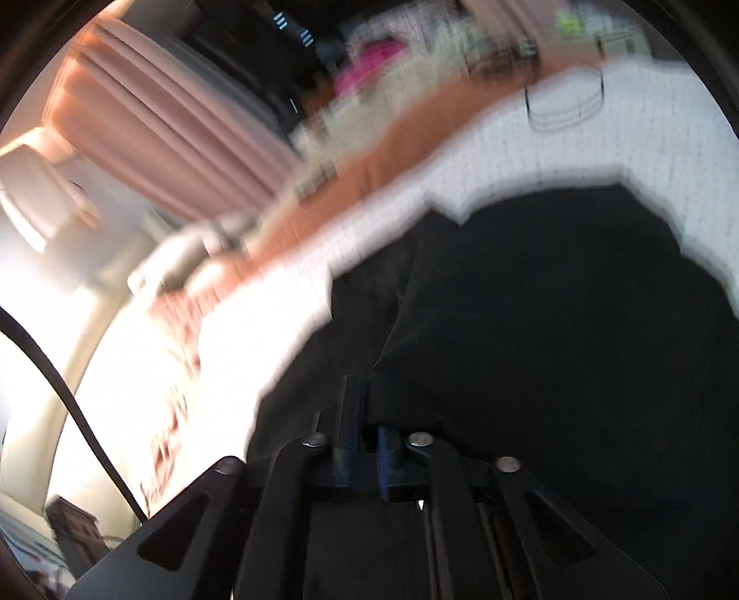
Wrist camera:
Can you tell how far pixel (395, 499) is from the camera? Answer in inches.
2.6 in
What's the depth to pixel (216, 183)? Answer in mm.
1023 mm
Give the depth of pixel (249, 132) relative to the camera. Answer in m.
0.899 m
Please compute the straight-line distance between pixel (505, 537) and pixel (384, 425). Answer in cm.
5.6 cm
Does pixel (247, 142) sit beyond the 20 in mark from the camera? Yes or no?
yes
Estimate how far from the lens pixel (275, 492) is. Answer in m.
0.056 m
